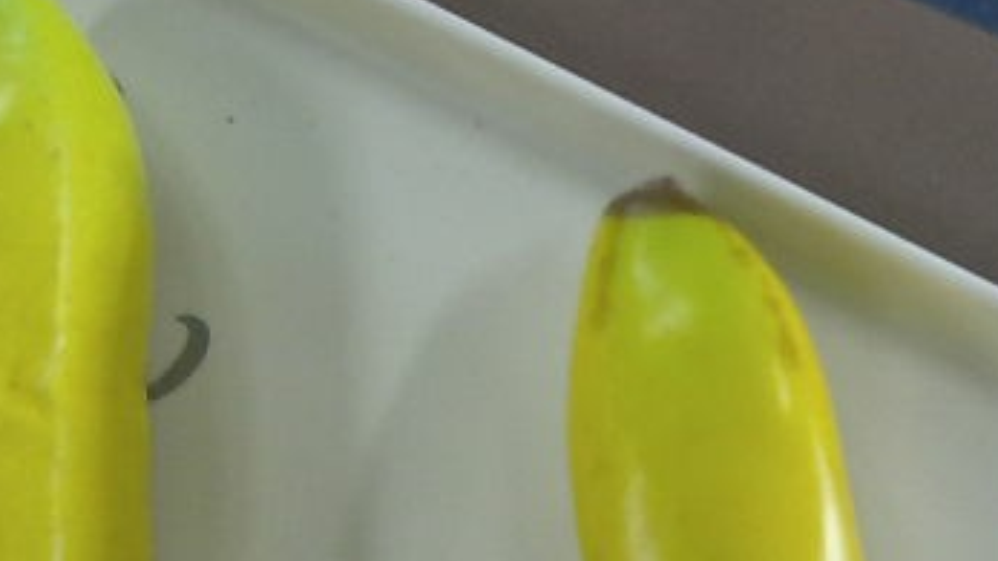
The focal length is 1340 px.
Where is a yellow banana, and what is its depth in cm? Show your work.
Position in the image: (706, 455)
Opposite edges: (578, 531), (847, 485)
Span in the image = sqrt((847 - 578)^2 + (531 - 485)^2) = 273 px
True span: about 3.5 cm
Depth = focal length * true span / span in the image = 1340 * 3.5 / 273 = 17.2 cm
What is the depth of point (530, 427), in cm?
19.2
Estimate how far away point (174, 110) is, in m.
0.198
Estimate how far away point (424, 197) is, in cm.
19.8
